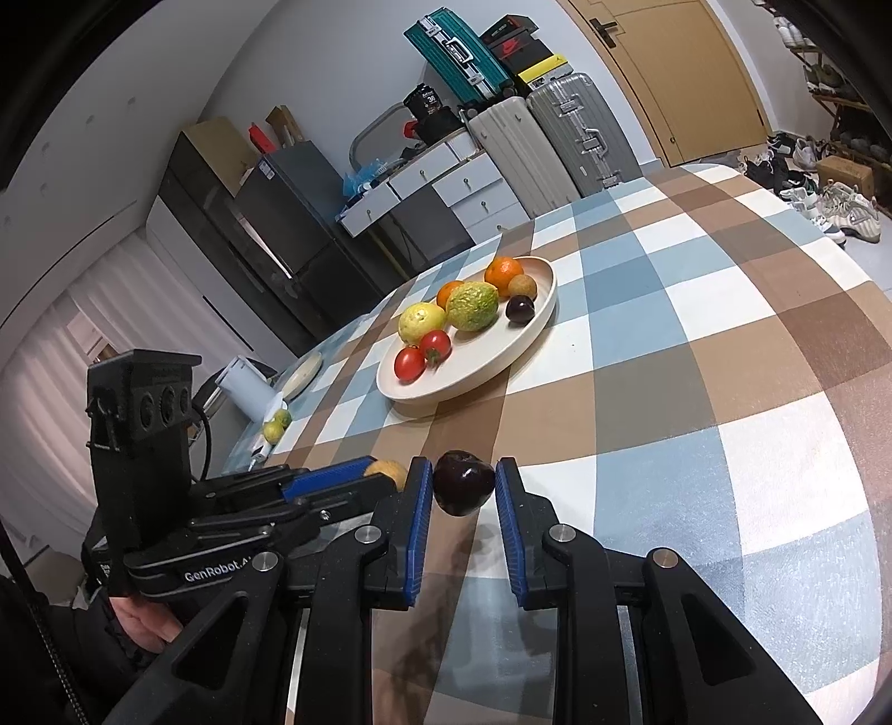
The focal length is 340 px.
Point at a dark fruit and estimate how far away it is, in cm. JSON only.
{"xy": [463, 483], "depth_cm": 12.0}
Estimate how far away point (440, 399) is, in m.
0.255
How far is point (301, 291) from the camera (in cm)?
236.9
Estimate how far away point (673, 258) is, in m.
0.232
